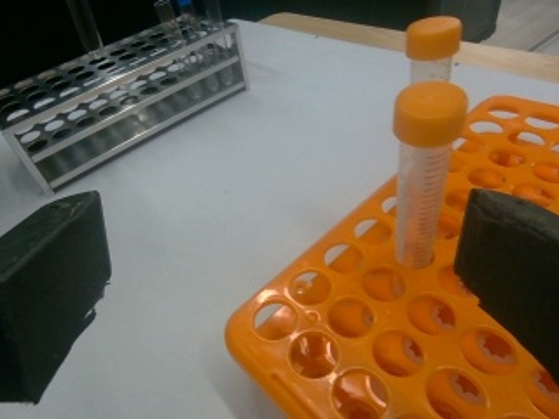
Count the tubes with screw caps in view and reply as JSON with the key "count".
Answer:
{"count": 2}
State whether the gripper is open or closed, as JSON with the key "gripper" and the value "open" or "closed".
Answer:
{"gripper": "open"}
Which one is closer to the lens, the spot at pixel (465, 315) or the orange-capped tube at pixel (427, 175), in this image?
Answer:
the orange-capped tube at pixel (427, 175)
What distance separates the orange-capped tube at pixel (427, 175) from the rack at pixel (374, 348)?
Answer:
6.9 centimetres
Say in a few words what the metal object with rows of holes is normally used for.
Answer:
Holding test tubes upright
